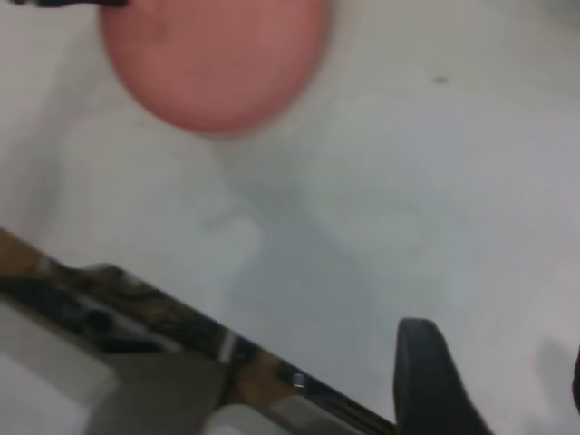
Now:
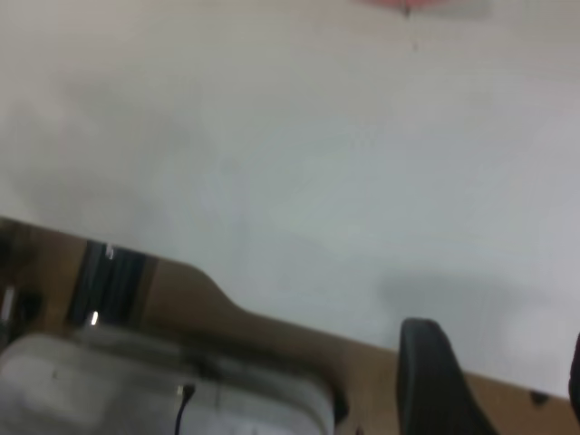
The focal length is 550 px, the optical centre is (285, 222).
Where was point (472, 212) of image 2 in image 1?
out of view
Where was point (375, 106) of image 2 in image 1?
out of view
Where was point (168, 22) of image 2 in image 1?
[409, 128]
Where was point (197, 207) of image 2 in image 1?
hidden
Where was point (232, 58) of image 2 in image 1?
[485, 176]
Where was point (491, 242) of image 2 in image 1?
out of view
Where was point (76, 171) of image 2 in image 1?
[287, 286]
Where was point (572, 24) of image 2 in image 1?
out of view
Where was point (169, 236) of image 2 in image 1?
[378, 384]
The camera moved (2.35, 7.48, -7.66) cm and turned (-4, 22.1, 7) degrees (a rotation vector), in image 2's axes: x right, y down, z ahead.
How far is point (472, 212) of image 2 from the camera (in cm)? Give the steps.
Same point in image 1: out of view, so can't triangulate
Depth by eye ≈ 44.0 cm
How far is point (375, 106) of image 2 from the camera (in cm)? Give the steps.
Same point in image 1: out of view, so can't triangulate
Depth by eye ≈ 45.6 cm
